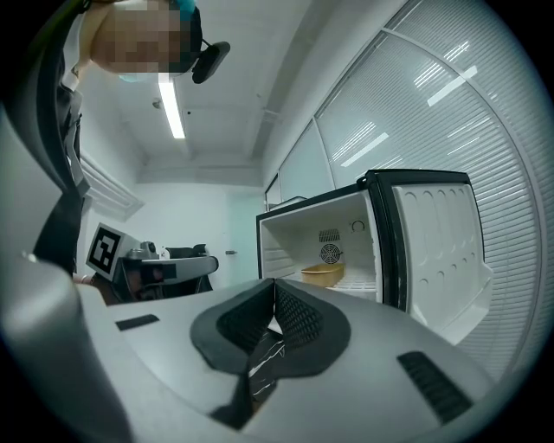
Behind the spot at x=306, y=163, at a greater camera distance, sits the spot at x=230, y=210, by 4.3 feet.
Relative to the camera, the spot at x=168, y=213 is deeper than the spot at x=301, y=299 by 7.1 feet.
From the spot at x=288, y=219 to the spot at x=168, y=213 it is 9.5 feet.
